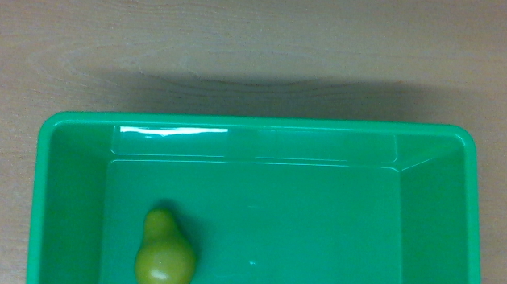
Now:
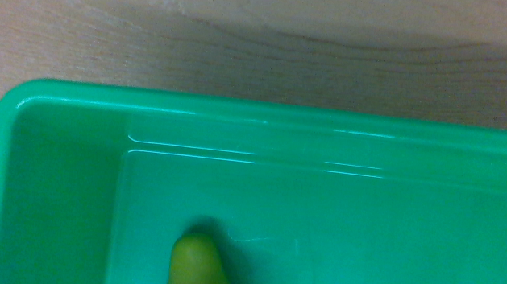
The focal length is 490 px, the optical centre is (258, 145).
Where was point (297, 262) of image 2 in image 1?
[226, 223]
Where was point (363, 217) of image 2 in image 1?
[266, 190]
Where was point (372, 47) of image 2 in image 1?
[262, 84]
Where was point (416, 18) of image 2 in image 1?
[286, 65]
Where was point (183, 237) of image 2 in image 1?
[151, 210]
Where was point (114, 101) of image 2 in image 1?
[106, 119]
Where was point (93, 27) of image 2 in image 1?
[85, 86]
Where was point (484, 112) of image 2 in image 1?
[334, 118]
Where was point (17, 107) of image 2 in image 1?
[54, 126]
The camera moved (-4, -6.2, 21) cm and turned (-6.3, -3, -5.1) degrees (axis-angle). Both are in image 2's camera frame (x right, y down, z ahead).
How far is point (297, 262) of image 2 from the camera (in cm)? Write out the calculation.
In image 1: (226, 223)
Lens distortion: small
Corrected for the turn = (226, 223) rotated by (6.3, 3, 5.1) degrees = (248, 166)
Disparity in y = 166 - 262 = -96 px
Pixels from centre = 166 - 145 = 21 px
Depth = (focal length × move down - pixels from centre × move ahead) / disparity = (490 × (-6.2) - 21 × 21) / (-96) = (-3038 - 441) / (-96) = -3479 / (-96) = 36.2 cm
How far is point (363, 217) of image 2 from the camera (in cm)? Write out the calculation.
In image 1: (266, 190)
Lens distortion: small
Corrected for the turn = (266, 190) rotated by (6.3, 3, 5.1) degrees = (290, 138)
Disparity in y = 138 - 217 = -79 px
Pixels from centre = 138 - 145 = -7 px
Depth = (focal length × move down - pixels from centre × move ahead) / disparity = (490 × (-6.2) - (-7) × 21) / (-79) = (-3038 - (-147)) / (-79) = -2891 / (-79) = 36.6 cm
